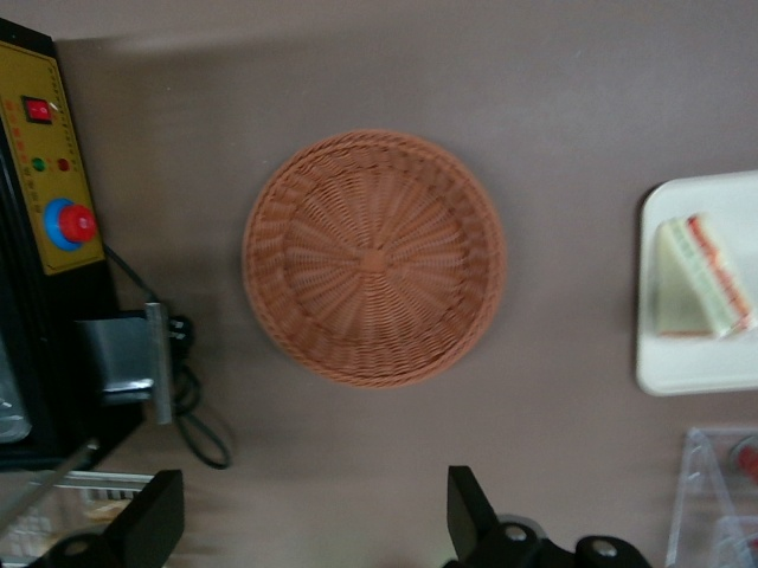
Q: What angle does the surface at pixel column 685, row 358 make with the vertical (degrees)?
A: 89 degrees
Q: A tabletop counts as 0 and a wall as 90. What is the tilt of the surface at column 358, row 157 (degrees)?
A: 60 degrees
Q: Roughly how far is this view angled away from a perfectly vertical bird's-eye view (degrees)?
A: 14 degrees
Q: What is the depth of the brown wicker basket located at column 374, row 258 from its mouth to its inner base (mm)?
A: 44 millimetres
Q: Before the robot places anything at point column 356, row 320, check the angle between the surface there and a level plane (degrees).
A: 1 degree
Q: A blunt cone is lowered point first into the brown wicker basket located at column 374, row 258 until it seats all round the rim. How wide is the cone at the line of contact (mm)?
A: 274 millimetres
